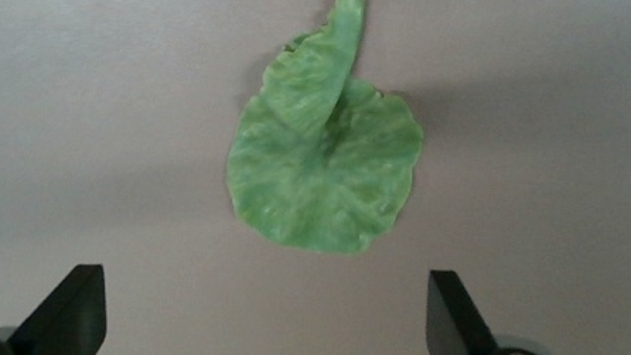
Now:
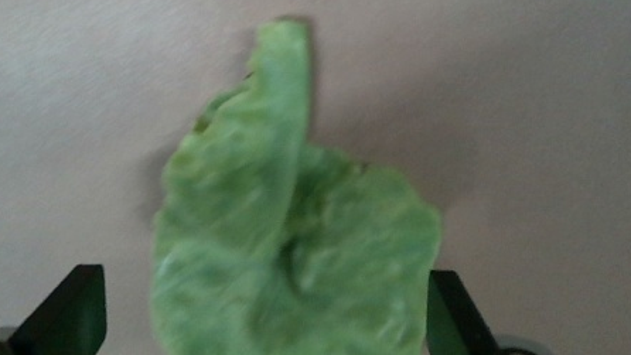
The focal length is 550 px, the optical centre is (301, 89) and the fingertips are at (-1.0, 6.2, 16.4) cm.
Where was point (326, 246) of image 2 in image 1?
[348, 141]
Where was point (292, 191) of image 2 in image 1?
[335, 101]
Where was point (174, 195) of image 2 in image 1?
[266, 87]
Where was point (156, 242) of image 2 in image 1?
[242, 120]
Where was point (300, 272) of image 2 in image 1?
[329, 155]
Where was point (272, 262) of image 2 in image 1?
[315, 144]
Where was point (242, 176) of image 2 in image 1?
[310, 83]
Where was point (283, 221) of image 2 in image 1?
[326, 120]
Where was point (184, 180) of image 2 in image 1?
[275, 78]
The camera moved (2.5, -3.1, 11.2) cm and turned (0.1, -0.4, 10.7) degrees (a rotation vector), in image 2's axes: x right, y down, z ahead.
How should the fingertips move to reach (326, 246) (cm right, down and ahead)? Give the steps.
Match in image 1: (348, 141)
Lens distortion: small
With the camera's turn undone = (348, 141) rotated by (-0.1, 0.4, -10.7) degrees = (361, 132)
Disparity in y = 132 - 246 = -114 px
Pixels from centre = 132 - 89 = 43 px
Depth = (focal length * move down - pixels from centre * move ahead) / disparity = (550 * (-3.1) - 43 * 11.2) / (-114) = (-1705 - 481.6) / (-114) = -2186.6 / (-114) = 19.2 cm
Right of the camera = (x - centre x) * depth / focal length = (326 - 301) * 19.2 / 550 = 0.9 cm
Down from the camera = (y - centre y) * depth / focal length = (246 - 89) * 19.2 / 550 = 5.5 cm
Offset = (right, down, depth) - fingertips = (0.9, 5.5, 19.2) - (-1.0, 6.2, 16.4) = (1.9, -0.7, 2.8) cm
Between the fingers? no
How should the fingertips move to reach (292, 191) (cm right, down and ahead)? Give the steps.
Match in image 1: (335, 101)
Lens distortion: small
With the camera's turn undone = (335, 101) rotated by (-0.1, 0.4, -10.7) degrees = (341, 95)
Disparity in y = 95 - 191 = -96 px
Pixels from centre = 95 - 89 = 6 px
Depth = (focal length * move down - pixels from centre * move ahead) / disparity = (550 * (-3.1) - 6 * 11.2) / (-96) = (-1705 - 67.2) / (-96) = -1772.2 / (-96) = 18.5 cm
Right of the camera = (x - centre x) * depth / focal length = (292 - 301) * 18.5 / 550 = -0.3 cm
Down from the camera = (y - centre y) * depth / focal length = (191 - 89) * 18.5 / 550 = 3.4 cm
Offset = (right, down, depth) - fingertips = (-0.3, 3.4, 18.5) - (-1.0, 6.2, 16.4) = (0.7, -2.8, 2.1) cm
Between the fingers? no
